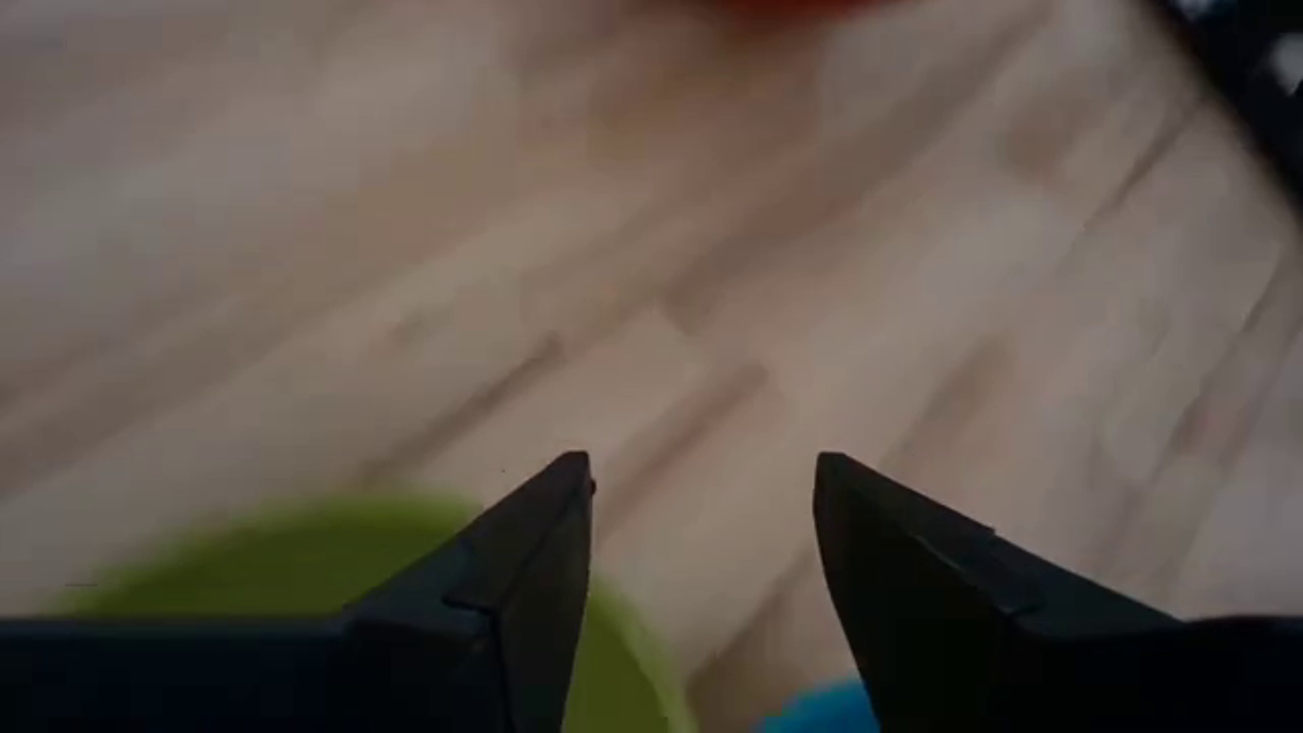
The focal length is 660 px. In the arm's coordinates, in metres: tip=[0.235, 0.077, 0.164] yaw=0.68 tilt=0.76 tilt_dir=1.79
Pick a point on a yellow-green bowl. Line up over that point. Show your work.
Yellow-green bowl: pixel (296, 558)
Spot straight below the gripper: (517, 546)
Gap right in the image ≈ -0.072 m
Gap up in the image ≈ -0.008 m
Image right, in the arm's axes = (cos(yaw), sin(yaw)) = (cos(0.68), sin(0.68)) = (0.778, 0.629)
Image up, in the arm's axes = (-sin(yaw), cos(yaw)) = (-0.629, 0.778)
Move = gap right × image right + gap up × image up = -0.072 × (0.778, 0.629) + (-0.008) × (-0.629, 0.778) = (-0.051, -0.052) m
New position = tip + move = (0.235, 0.077) + (-0.051, -0.052) = (0.184, 0.025) m
Distance to move = √((-0.051)² + (-0.052)²) = 0.073 m
Already lined up (within 0.02 m)? 0.073 ≥ 0.02, so no
